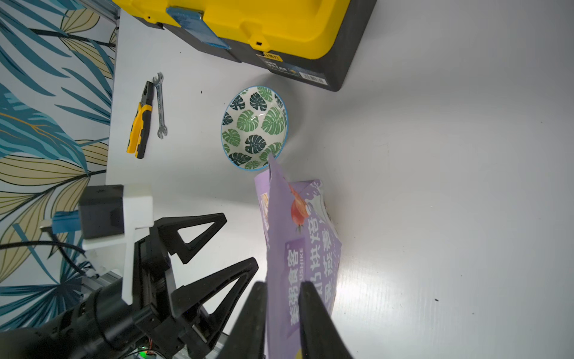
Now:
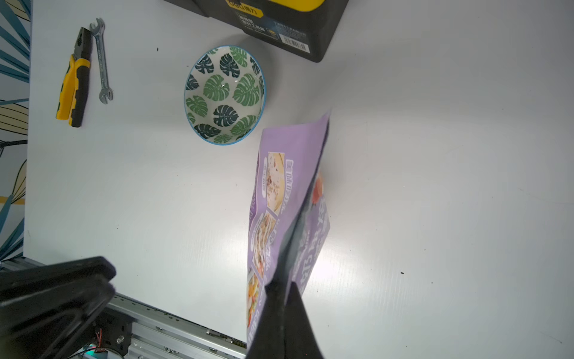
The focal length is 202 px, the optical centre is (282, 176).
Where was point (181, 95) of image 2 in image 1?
[218, 130]
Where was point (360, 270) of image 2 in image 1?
[390, 294]
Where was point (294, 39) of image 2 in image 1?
[312, 75]
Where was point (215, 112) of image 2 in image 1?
[247, 141]
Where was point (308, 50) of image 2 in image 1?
[325, 83]
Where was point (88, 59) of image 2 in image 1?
[150, 105]
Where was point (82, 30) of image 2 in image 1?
[147, 83]
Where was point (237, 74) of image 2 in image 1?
[264, 108]
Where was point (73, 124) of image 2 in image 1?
[138, 156]
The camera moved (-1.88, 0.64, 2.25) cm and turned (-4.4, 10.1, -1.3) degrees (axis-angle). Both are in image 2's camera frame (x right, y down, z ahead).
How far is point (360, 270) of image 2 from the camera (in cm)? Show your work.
Match in image 1: (390, 294)
Lens distortion: small, but non-square pixels can throw off triangulation
Depth: about 28.6 cm
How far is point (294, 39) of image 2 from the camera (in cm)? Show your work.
Match in image 1: (312, 75)
Lens distortion: small, but non-square pixels can throw off triangulation
Depth: about 24.8 cm
